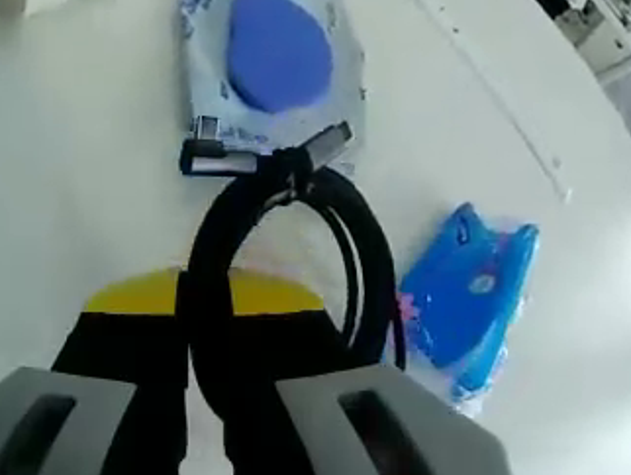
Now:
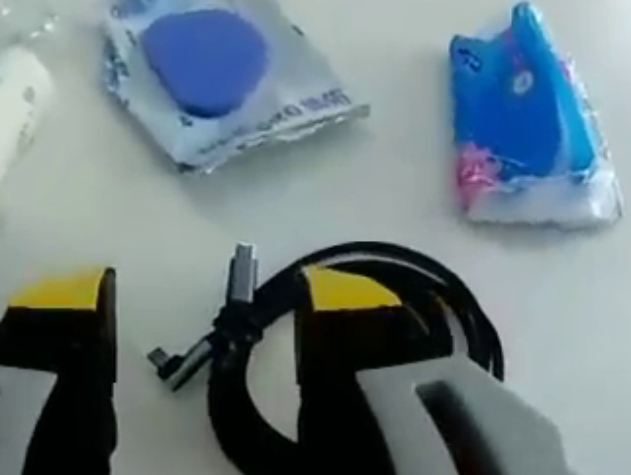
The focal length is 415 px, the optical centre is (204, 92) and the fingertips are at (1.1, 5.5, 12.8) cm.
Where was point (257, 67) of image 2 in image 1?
[310, 94]
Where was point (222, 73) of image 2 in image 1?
[279, 75]
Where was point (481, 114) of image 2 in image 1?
[433, 282]
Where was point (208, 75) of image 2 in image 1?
[267, 67]
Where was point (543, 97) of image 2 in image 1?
[487, 308]
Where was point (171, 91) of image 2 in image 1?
[230, 54]
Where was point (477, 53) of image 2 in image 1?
[471, 232]
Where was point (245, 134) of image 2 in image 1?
[263, 143]
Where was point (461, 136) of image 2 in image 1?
[406, 286]
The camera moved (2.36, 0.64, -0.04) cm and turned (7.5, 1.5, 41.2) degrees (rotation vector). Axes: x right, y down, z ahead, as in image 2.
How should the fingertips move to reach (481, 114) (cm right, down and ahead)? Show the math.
Match in image 1: (433, 282)
Lens distortion: too large to triangulate
Estimated depth ≈ 18.8 cm
Right of the camera ≈ 14.9 cm
Down from the camera ≈ 1.2 cm
From the fingertips = (right, down, depth) - fingertips = (14.9, 1.2, 18.8) - (1.1, 5.5, 12.8) = (13.8, -4.3, 6.0) cm
Would the fingertips close on that exact spot? no
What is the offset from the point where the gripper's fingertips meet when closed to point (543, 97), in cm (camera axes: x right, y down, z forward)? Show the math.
Match in image 1: (487, 308)
Lens distortion: too large to triangulate
Estimated depth ≈ 16.0 cm
Right of the camera ≈ 17.4 cm
Down from the camera ≈ 0.2 cm
From the fingertips = (right, down, depth) - fingertips = (17.4, 0.2, 16.0) - (1.1, 5.5, 12.8) = (16.3, -5.3, 3.2) cm
Would the fingertips close on that exact spot? no
